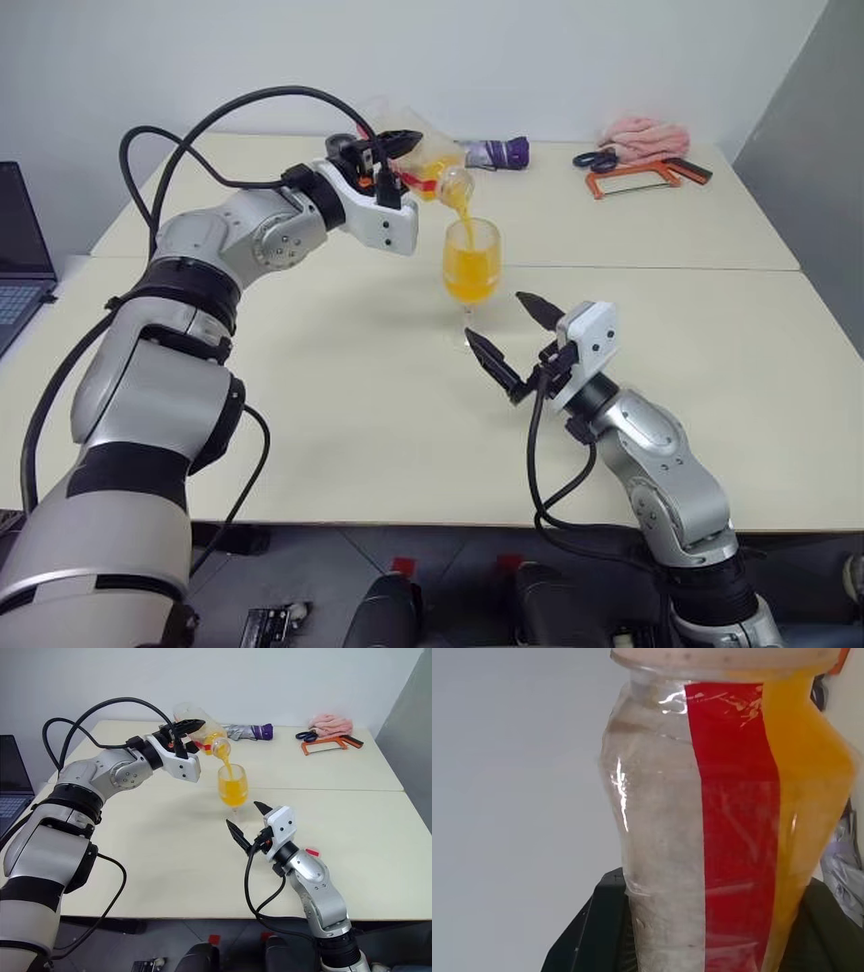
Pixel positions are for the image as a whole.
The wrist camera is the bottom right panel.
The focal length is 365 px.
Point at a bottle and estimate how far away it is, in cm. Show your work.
Position in the image: (717, 852)
Endpoints: (621, 841), (828, 841)
Apparent size = 828 − 621 = 207 px
Real size ≈ 3.9 cm
Depth = focal length × real size / apparent size = 365 × 3.9 / 207 = 6.9 cm
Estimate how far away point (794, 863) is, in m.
0.066
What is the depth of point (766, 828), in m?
0.061
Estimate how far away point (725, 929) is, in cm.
7.2
